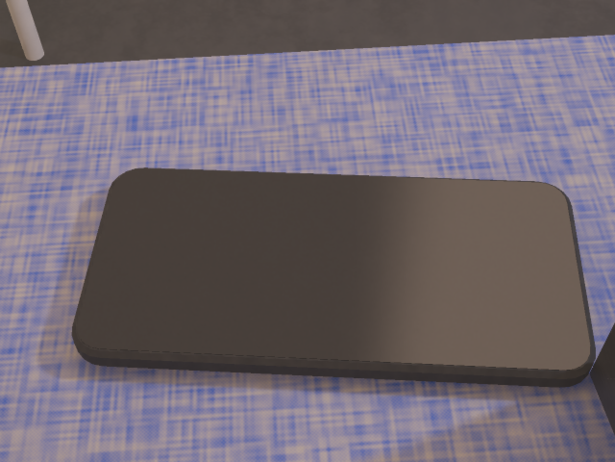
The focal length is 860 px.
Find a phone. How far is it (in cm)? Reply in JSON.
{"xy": [337, 278], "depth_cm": 26.2}
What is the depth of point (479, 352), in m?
0.25
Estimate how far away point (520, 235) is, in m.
0.27
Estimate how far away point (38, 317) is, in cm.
26.5
